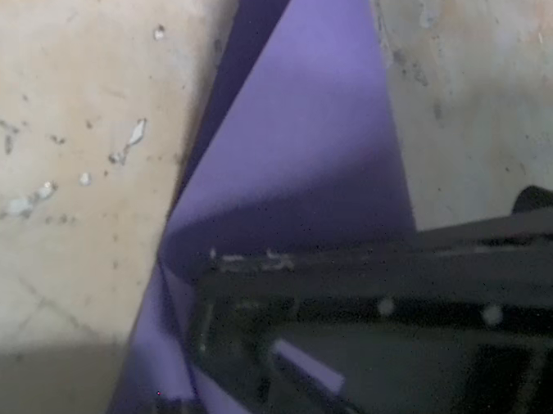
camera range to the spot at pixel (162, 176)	11 cm
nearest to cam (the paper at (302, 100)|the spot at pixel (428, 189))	The paper at (302, 100)
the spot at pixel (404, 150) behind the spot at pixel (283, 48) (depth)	7 cm
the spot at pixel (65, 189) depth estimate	9 cm
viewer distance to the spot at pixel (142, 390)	10 cm
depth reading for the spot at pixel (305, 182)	12 cm
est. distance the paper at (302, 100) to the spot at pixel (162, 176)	3 cm
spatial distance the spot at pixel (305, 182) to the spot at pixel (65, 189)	5 cm
